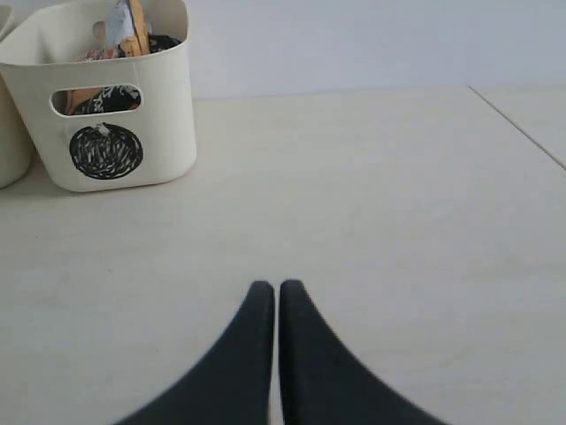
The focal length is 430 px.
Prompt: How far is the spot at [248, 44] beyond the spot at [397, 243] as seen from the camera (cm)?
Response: The additional distance from the camera to the spot at [248, 44], beyond the spot at [397, 243], is 23.2 cm.

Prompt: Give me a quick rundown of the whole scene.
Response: A pale, mostly empty surface fills the view, with two dark gripper fingers reaching in from the bottom edge. At the upper left is a cream bin with a handle slot and a black scribbled circle on its front, holding some mixed items. Part of another cream container shows at the left edge.

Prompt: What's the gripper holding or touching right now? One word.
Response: Nothing

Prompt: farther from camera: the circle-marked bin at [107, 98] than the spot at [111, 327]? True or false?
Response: true

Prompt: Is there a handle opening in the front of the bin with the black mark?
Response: Yes, there's an oval slot cut into its front.

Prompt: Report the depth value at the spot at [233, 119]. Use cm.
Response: Measured from the camera, the spot at [233, 119] is 61.2 cm away.

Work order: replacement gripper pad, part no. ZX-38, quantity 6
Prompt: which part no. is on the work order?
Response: The part number is ZX-38.

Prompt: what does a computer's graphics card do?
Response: It processes and renders images for output to a display.

